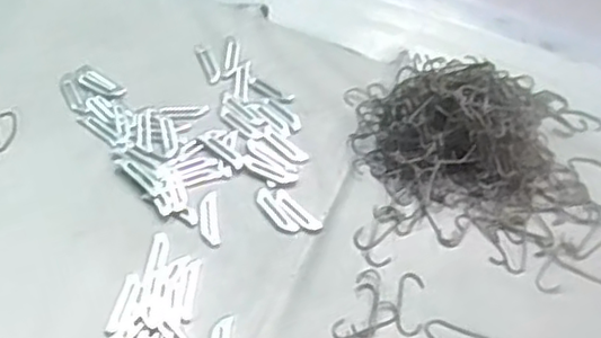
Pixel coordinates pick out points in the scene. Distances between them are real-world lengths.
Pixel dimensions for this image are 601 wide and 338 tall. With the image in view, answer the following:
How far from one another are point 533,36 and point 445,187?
18.4cm

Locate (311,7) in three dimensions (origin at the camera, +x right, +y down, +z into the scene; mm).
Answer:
(9, -134, 625)

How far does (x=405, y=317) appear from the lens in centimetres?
46.5

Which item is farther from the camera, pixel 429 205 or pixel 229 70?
pixel 229 70

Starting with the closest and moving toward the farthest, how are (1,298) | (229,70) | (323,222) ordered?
(1,298)
(323,222)
(229,70)

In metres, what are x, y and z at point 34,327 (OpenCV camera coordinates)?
(-0.158, 0.094, 0.439)

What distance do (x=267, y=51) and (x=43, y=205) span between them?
0.683 feet

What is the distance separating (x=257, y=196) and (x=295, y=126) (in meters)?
0.066

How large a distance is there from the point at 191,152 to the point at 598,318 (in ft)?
0.928

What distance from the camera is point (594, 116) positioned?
0.576 meters

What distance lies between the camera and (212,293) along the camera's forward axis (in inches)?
18.09

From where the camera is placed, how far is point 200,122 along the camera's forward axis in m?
0.538

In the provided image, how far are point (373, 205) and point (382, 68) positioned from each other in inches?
5.06

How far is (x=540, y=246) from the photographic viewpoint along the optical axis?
50.3 centimetres

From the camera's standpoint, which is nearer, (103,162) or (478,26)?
(103,162)

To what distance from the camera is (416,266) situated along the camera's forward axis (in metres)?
0.487

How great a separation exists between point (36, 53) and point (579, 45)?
0.431m

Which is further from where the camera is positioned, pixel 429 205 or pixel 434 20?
pixel 434 20

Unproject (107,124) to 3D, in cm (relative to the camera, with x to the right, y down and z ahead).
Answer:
(-13.7, -3.2, 52.9)

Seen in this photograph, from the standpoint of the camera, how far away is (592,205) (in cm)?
52.5

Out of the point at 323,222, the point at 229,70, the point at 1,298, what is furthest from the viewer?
the point at 229,70

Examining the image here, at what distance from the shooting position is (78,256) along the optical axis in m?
0.468

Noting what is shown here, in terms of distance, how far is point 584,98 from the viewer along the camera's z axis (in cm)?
59.0
